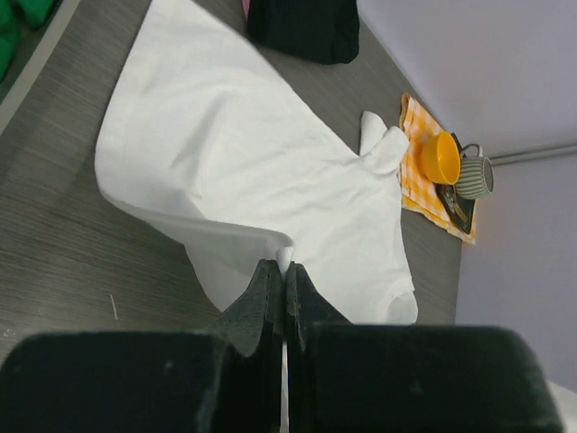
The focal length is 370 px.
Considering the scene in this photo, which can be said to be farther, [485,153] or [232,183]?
[485,153]

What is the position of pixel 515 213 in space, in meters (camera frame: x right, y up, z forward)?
(0.586, 0.008, 0.931)

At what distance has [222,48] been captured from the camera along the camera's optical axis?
44.2 cm

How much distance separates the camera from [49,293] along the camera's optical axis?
30.0 centimetres

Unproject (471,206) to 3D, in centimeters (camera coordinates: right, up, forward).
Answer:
(46.9, 2.5, 92.8)

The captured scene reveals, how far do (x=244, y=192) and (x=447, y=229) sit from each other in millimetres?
591

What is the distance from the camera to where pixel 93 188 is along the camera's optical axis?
33.0 centimetres

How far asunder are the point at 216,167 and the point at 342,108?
0.282 meters

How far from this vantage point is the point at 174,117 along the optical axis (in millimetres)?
392

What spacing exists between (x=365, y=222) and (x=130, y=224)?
1.308 ft

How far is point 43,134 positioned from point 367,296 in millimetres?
509

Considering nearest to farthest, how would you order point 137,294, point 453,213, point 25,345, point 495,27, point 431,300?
point 25,345 → point 137,294 → point 495,27 → point 431,300 → point 453,213

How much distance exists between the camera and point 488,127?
916 mm

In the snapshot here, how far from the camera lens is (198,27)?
1.379 ft

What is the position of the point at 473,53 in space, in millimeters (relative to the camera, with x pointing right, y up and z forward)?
(374, 330, 730)

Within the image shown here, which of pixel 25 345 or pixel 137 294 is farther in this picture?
pixel 137 294

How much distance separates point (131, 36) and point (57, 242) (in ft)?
0.701

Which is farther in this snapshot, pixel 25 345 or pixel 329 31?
pixel 329 31

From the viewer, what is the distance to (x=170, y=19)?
1.301ft

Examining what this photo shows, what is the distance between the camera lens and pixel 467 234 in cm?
90.7

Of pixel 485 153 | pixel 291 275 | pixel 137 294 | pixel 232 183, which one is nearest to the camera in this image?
pixel 291 275

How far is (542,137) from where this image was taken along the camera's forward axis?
90.0 cm

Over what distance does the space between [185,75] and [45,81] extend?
0.139 meters
